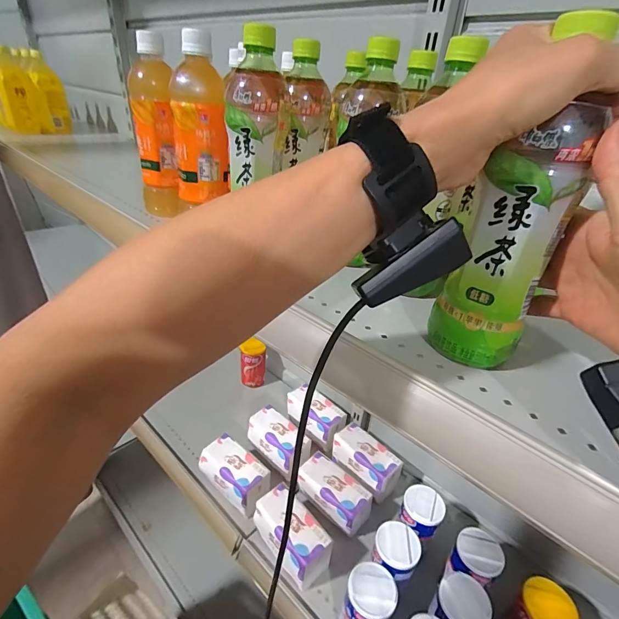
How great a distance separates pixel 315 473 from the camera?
675 millimetres

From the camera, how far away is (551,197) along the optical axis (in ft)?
0.696

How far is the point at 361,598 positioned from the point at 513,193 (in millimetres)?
526

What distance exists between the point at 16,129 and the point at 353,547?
1333mm

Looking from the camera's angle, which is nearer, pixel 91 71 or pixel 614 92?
pixel 614 92

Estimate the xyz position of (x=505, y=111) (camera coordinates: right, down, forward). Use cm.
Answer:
(9.7, -9.8, 18.0)

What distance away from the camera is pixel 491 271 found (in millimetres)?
247

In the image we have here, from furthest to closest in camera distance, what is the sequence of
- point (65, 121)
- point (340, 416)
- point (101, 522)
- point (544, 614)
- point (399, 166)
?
1. point (101, 522)
2. point (65, 121)
3. point (340, 416)
4. point (544, 614)
5. point (399, 166)

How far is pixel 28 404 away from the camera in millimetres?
137

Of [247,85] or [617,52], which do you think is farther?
[247,85]

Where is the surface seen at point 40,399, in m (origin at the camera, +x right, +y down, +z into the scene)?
(-0.103, 0.035, 0.140)

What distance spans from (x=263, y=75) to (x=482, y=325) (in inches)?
11.89

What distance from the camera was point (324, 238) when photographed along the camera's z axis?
17.6 cm

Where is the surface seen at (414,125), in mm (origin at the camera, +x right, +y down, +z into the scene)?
(52, -90, 179)

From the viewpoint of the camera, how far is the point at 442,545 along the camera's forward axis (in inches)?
26.48

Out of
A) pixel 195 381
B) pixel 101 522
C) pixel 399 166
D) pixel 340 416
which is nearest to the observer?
pixel 399 166

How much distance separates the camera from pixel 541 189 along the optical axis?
21.1 centimetres

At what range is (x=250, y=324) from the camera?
17.9 centimetres

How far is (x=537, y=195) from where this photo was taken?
21.3 centimetres

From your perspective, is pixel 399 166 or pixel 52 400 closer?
pixel 52 400

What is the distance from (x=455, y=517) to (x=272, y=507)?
373 mm

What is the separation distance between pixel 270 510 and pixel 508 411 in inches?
19.40

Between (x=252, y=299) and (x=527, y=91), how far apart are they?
6.51 inches
